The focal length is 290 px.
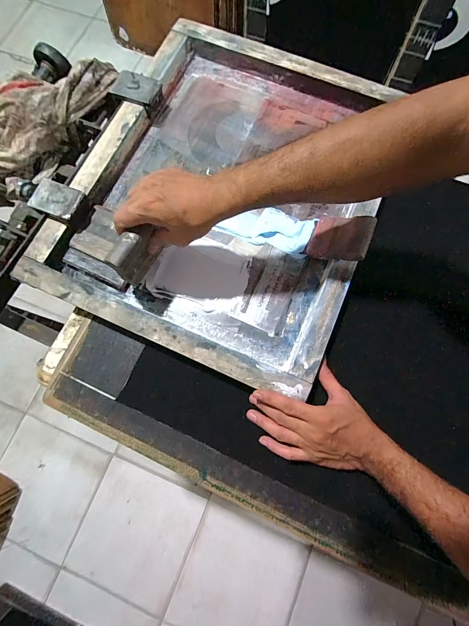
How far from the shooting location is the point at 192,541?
40.99 inches

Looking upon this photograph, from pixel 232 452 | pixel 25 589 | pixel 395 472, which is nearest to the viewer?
pixel 395 472

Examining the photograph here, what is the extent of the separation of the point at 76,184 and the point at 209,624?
4.569 feet

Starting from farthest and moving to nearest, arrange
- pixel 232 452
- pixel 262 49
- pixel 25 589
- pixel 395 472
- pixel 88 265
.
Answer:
pixel 25 589
pixel 262 49
pixel 88 265
pixel 232 452
pixel 395 472

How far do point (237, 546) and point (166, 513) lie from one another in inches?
11.56

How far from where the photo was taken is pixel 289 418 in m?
0.367

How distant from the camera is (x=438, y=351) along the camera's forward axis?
0.524 m

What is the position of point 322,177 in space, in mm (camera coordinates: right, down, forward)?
(92, -139, 291)

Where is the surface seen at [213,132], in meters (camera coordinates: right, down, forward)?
(-0.037, -0.329, 0.528)

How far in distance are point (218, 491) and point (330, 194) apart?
397mm

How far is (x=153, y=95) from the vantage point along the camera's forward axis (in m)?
0.501

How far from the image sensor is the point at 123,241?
35.4cm

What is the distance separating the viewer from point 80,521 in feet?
3.490

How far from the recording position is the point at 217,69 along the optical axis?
1.843 feet

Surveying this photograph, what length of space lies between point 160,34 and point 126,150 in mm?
1715

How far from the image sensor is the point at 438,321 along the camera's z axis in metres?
0.538

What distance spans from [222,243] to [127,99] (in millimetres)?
307

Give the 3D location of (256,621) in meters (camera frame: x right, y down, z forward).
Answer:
(0.082, 1.090, 1.003)

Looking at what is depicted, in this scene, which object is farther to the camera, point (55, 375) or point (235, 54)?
point (235, 54)

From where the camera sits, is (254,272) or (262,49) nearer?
(254,272)

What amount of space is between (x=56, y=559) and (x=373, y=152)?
1.520m

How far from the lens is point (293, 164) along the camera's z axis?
0.969 ft

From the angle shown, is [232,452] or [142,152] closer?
[232,452]
